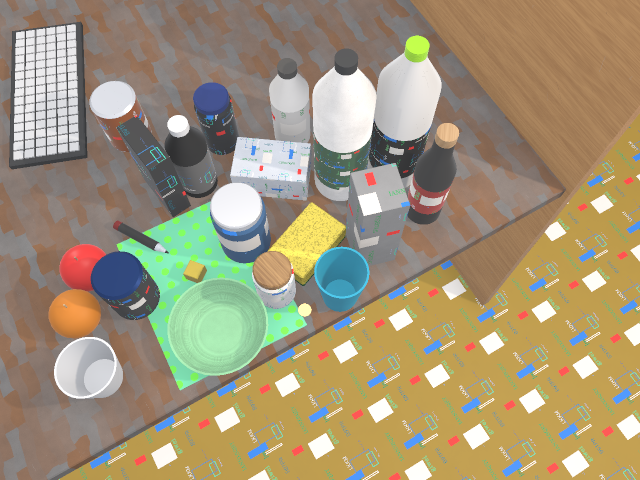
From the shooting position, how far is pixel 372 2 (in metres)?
1.226

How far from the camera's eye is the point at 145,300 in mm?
926

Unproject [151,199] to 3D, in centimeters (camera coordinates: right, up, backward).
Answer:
(-28.6, 6.9, -105.5)

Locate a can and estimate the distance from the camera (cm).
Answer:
(116, 109), 99.6 cm

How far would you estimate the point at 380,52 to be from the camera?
117.7 centimetres

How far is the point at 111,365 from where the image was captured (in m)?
0.940

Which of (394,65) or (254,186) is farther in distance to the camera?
(254,186)

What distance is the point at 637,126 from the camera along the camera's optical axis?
6.101ft

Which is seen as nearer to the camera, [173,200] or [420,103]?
[420,103]

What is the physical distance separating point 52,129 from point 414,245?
0.660 m

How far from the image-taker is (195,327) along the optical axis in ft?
3.154

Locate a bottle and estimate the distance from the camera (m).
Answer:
(433, 176), 0.897 m

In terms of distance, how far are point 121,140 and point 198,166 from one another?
17.7 cm

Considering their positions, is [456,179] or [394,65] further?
[456,179]

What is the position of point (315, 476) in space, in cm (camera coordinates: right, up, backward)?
(-1.1, -56.1, -147.6)

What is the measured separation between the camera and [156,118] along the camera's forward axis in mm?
1120

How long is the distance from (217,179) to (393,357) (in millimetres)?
752

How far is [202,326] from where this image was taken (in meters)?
0.962

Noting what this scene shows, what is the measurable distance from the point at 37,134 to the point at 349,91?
60.0cm
